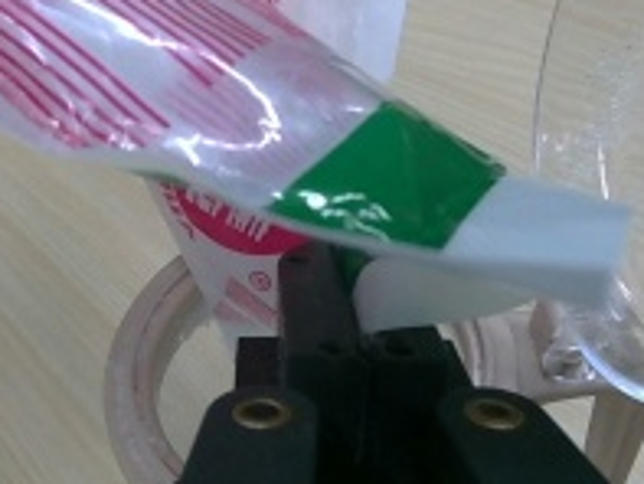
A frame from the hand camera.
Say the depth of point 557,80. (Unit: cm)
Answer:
13 cm
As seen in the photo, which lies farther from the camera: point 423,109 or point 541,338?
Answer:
point 423,109
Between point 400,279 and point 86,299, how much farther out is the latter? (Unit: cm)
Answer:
18 cm
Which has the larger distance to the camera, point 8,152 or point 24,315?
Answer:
point 8,152
